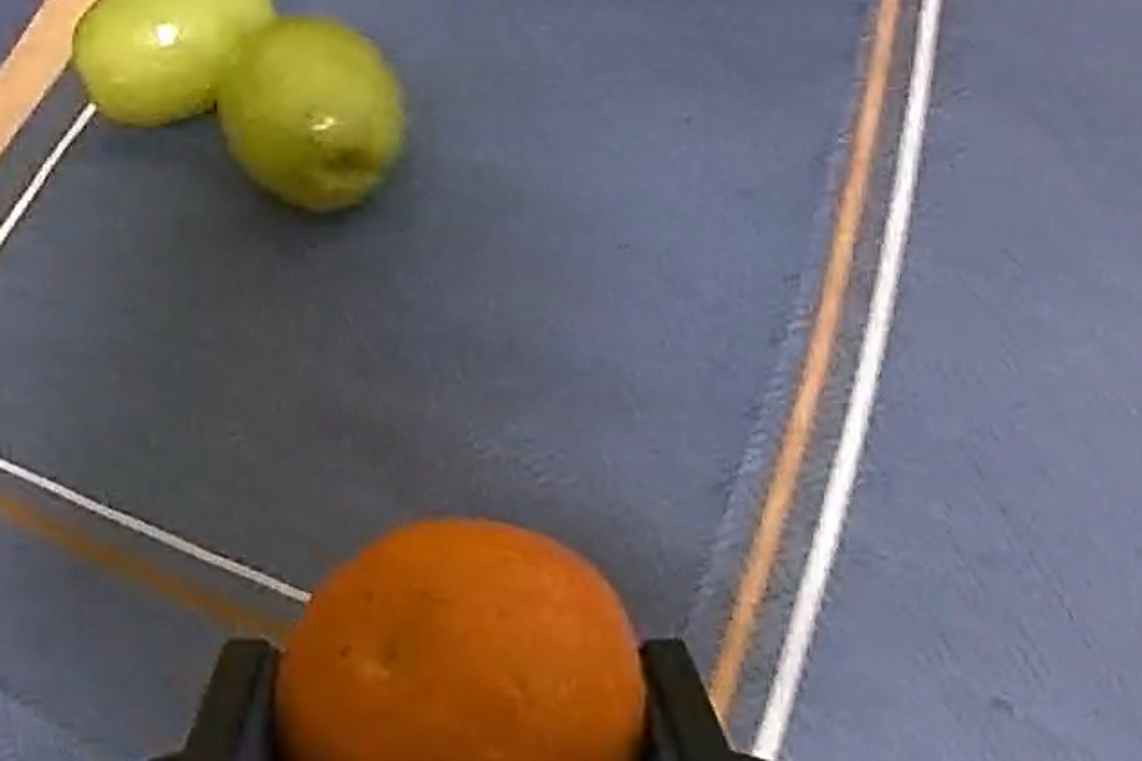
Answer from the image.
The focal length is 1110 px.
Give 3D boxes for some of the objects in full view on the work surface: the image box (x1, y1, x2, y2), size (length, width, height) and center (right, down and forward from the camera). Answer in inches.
1. green plum: [217, 16, 407, 213], [1.5, 1.4, 1.2], [-2.1, -2.1, 9.0] in

